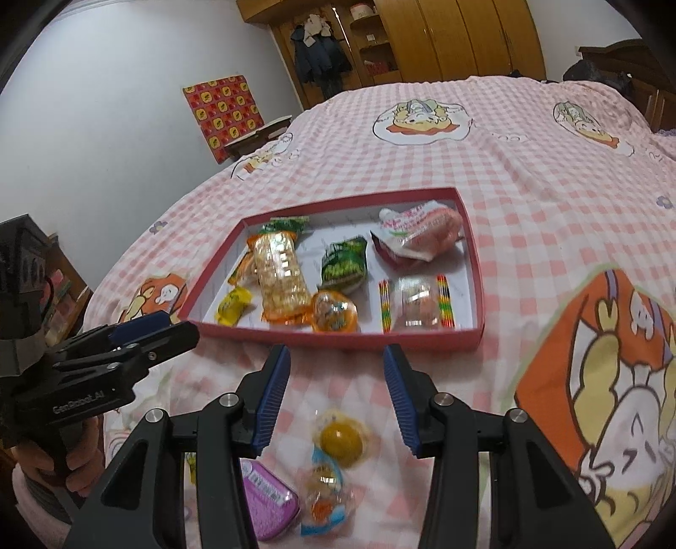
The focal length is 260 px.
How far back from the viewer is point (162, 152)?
1.374m

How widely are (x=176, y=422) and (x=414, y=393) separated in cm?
8.1

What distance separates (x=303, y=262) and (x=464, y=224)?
0.550 feet

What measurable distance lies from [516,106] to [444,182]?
1.738 ft

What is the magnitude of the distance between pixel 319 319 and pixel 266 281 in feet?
0.202

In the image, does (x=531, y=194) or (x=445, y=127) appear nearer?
(x=531, y=194)

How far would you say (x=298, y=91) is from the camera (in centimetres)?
281.1

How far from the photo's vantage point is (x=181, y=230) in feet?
1.621

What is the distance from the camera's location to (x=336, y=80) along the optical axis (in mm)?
2503

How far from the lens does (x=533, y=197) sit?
0.232 metres

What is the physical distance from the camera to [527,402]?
11.9 centimetres

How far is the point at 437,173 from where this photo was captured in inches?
14.05

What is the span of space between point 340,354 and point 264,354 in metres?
0.068

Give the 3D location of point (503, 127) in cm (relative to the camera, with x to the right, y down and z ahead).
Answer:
(39.6, -37.5, 44.6)

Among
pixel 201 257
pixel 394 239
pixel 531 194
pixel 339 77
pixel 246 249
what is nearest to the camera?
pixel 394 239

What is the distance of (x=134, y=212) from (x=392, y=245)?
180.8cm

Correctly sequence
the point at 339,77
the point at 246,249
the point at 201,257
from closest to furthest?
the point at 246,249 → the point at 201,257 → the point at 339,77

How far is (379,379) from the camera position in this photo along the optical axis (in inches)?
6.68

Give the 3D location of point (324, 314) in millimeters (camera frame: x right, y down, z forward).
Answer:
(-11, 24, 201)

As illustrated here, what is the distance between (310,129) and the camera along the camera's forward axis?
708 mm

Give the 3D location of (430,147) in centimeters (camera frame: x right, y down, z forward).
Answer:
(18.3, -27.1, 44.3)

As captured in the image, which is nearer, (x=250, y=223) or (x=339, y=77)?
(x=250, y=223)
